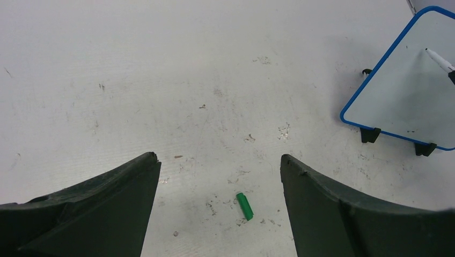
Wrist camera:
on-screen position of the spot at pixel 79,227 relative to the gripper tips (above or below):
below
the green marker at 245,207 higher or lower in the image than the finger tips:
lower
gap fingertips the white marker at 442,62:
40 cm
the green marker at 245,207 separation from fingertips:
23 cm
